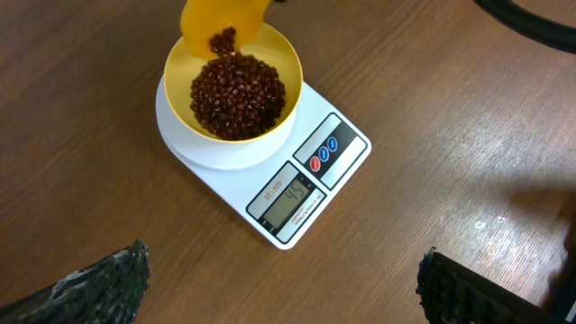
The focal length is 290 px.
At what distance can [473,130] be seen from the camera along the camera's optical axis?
0.35m

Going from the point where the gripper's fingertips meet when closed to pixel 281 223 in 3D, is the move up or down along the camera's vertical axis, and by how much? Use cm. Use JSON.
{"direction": "down", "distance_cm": 2.9}

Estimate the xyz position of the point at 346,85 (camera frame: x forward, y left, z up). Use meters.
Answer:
(0.354, -0.070, 0.093)

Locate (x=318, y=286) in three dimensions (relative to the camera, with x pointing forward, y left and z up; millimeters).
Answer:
(306, -31, -130)

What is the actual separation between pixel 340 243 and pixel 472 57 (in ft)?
0.97

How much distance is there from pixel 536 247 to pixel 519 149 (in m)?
0.12

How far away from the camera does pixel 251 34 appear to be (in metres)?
0.26

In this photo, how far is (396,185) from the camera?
1.094 feet

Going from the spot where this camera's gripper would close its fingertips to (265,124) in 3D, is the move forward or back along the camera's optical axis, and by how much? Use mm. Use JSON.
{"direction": "forward", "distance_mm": 193}

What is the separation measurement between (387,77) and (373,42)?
5.0cm

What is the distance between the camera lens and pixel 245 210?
29.4 cm

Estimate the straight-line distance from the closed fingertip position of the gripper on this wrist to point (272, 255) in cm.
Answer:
22.3

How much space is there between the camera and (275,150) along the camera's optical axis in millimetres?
300

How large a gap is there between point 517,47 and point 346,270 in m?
0.37

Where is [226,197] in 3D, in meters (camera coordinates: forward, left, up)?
(0.294, 0.063, -0.035)

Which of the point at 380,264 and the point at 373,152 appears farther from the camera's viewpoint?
the point at 373,152

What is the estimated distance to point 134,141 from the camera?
32.2 centimetres

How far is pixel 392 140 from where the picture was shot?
344 millimetres

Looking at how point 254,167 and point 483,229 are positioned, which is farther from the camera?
point 483,229

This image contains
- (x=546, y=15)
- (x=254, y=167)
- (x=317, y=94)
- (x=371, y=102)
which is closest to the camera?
(x=254, y=167)

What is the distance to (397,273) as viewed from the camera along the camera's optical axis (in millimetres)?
314

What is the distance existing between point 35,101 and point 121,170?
0.422ft

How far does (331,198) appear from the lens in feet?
1.02

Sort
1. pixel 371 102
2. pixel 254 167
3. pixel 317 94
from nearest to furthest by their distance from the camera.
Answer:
pixel 254 167 → pixel 317 94 → pixel 371 102

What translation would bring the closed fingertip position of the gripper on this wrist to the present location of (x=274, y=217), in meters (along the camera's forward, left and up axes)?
(0.203, 0.013, -0.022)

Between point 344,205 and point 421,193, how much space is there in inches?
3.62
